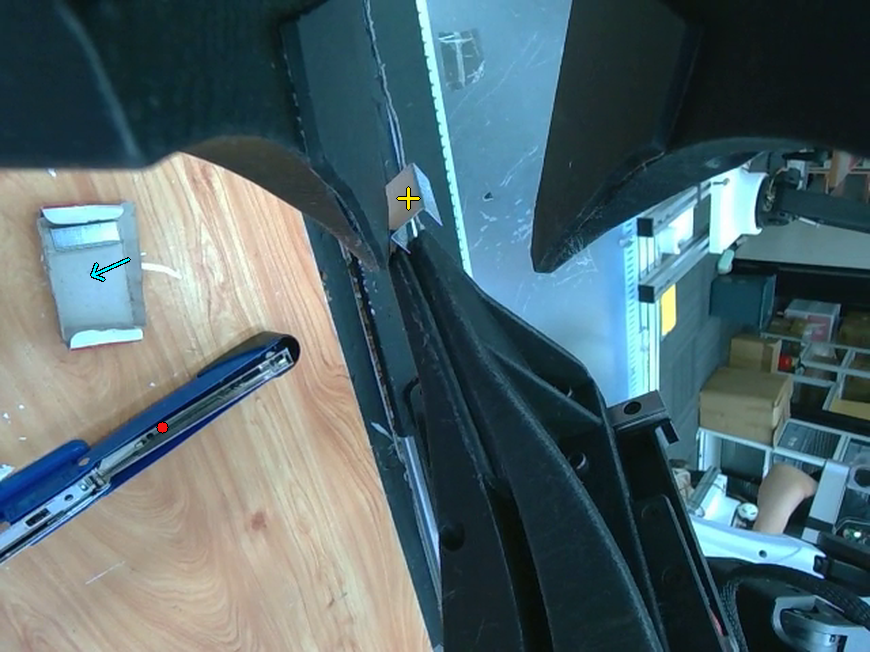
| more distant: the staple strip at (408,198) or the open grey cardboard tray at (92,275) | open grey cardboard tray |
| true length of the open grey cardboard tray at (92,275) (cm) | 7.7 |
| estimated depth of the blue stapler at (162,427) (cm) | 32.1 |
